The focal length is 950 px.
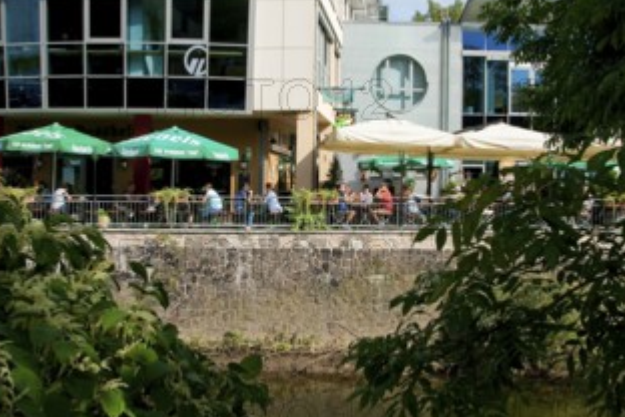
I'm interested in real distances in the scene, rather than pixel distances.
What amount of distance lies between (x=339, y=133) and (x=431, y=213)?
18160 millimetres

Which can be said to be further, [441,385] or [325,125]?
[325,125]

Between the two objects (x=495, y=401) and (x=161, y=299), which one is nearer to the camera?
(x=161, y=299)

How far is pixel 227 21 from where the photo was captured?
959 inches

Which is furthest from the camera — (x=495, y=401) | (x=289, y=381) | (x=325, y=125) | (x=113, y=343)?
(x=325, y=125)

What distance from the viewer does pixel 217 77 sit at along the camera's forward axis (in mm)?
24460

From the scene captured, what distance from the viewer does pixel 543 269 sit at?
2.84 m

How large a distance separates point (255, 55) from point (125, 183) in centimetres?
520

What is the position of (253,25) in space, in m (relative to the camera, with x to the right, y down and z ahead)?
(-1.55, -4.81, 24.66)

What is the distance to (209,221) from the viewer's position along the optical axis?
65.7 ft

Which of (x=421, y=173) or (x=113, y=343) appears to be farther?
(x=421, y=173)

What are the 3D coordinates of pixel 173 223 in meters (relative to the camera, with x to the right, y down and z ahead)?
(-2.91, 0.31, 19.84)

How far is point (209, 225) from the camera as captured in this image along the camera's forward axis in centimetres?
1995

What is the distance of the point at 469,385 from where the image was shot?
3149mm

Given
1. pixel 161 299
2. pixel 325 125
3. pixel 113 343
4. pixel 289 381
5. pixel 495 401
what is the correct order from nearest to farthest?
pixel 113 343
pixel 161 299
pixel 495 401
pixel 289 381
pixel 325 125

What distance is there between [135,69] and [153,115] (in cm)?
138

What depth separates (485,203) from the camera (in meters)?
2.74

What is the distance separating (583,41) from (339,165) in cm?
2724

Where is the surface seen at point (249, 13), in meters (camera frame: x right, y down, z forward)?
(-1.65, -5.10, 24.53)

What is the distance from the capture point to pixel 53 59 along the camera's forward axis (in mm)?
24302

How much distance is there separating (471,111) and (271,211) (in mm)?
17151

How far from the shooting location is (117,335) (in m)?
2.16

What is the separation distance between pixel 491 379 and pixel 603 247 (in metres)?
0.57
